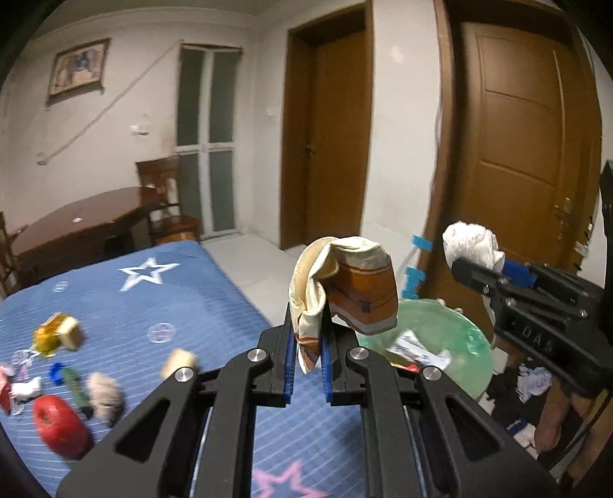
Query: Between the point at (354, 158) and the green bin @ (460, 345), what's the distance? In meters, please.
Result: approximately 1.52 m
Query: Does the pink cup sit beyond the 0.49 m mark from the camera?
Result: no pink cup in view
